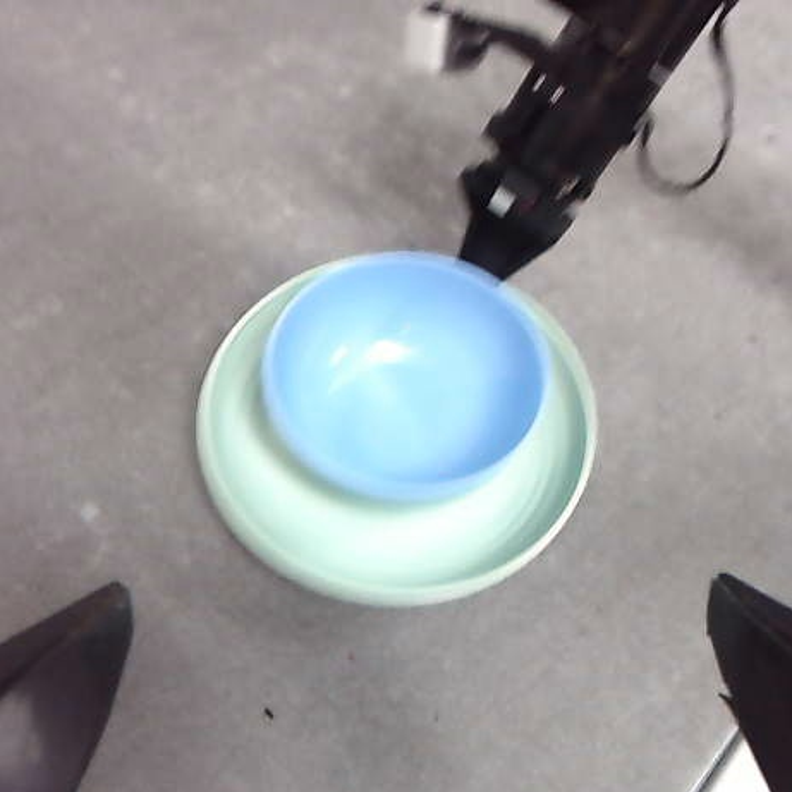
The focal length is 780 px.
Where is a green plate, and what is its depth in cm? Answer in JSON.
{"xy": [344, 545], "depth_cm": 38.2}
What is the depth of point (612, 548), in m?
0.420
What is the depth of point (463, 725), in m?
0.351
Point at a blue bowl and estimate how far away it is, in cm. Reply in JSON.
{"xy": [404, 365], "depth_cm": 46.3}
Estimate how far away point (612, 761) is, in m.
0.352
